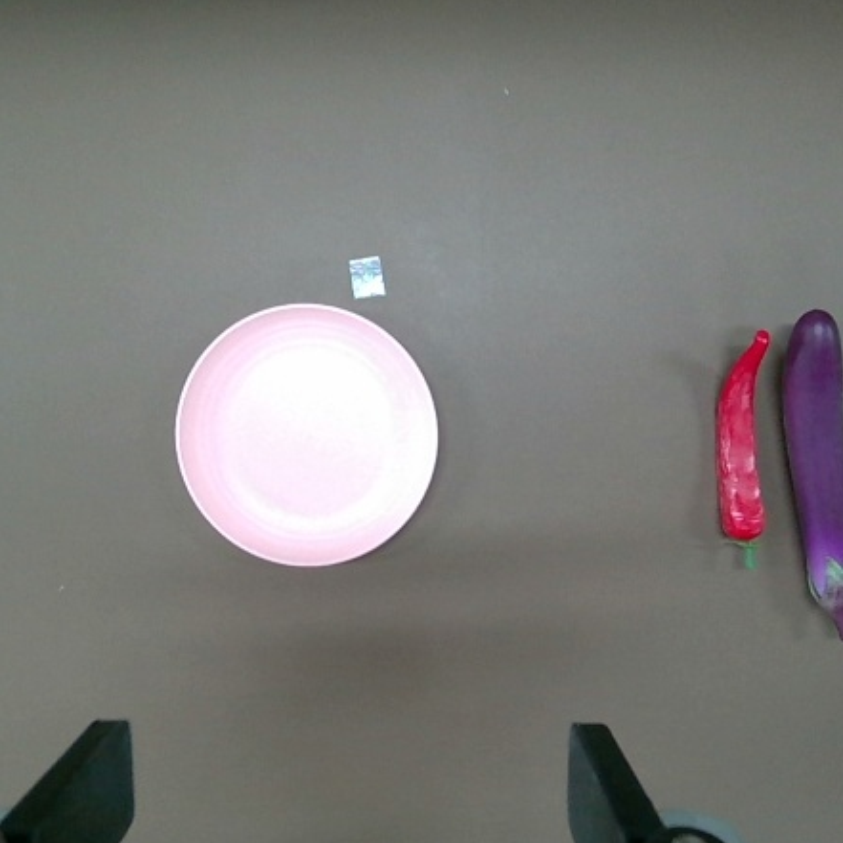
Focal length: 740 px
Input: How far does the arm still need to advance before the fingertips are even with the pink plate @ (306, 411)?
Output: 416 mm in the pointing direction.
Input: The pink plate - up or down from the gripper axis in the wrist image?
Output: Move up in the image.
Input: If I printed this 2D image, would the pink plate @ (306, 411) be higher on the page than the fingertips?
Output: Yes.
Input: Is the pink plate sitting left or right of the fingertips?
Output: Looks like left.
